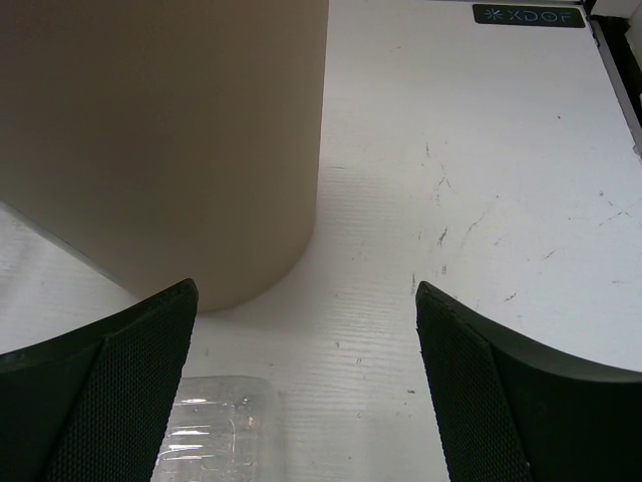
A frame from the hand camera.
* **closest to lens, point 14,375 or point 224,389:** point 14,375
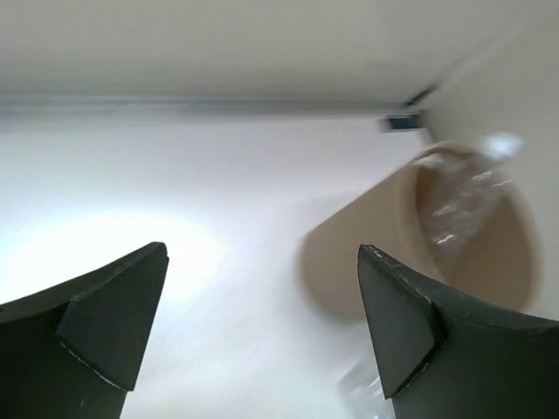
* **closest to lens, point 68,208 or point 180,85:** point 68,208
